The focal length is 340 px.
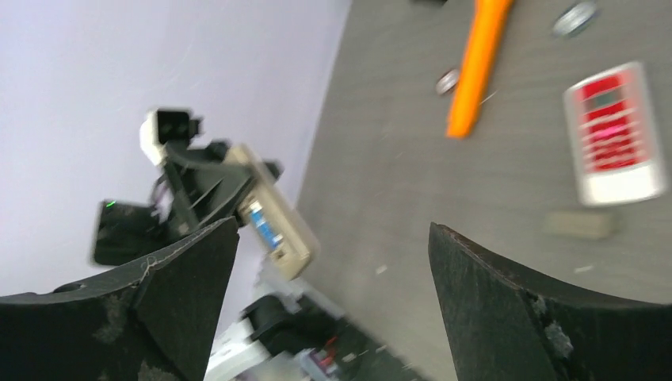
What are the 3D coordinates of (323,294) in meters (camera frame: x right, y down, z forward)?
(-0.027, 0.193, 0.643)

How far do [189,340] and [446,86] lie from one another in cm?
50.5

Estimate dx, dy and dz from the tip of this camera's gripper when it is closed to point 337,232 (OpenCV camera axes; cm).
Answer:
(0.3, 6.0, 50.3)

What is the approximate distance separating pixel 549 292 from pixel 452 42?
0.537m

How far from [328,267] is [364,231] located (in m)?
0.115

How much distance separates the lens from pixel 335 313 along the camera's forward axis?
606 mm

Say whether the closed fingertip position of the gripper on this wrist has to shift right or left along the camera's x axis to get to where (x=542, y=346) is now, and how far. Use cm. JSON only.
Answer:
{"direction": "right", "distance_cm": 4.4}

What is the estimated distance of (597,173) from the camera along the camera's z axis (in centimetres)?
32.6

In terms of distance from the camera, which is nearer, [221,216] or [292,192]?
[221,216]

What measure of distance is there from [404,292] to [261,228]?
281 mm

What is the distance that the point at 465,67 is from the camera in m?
0.456

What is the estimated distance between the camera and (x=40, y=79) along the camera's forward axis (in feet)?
1.889

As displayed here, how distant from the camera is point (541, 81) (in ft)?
1.328

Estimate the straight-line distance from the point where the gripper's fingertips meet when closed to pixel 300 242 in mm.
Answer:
133

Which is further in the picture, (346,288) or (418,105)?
(346,288)

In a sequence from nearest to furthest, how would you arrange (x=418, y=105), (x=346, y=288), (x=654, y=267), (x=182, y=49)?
1. (x=654, y=267)
2. (x=418, y=105)
3. (x=346, y=288)
4. (x=182, y=49)

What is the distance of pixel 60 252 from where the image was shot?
62.9cm

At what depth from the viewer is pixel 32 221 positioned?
0.601 metres

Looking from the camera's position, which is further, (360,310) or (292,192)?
(292,192)

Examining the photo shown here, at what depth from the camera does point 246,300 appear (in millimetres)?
862

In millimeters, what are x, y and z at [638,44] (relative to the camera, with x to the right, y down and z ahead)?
(297, -145, 336)

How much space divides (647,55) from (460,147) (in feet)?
0.683

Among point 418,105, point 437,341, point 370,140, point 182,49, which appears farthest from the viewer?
point 182,49

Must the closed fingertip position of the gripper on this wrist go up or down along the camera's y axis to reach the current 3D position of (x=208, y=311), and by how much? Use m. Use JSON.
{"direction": "down", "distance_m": 0.025}

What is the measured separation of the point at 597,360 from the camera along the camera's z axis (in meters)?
0.057

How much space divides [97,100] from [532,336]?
0.759m

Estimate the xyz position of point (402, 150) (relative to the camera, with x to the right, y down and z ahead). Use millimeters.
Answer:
(105, -68, 564)
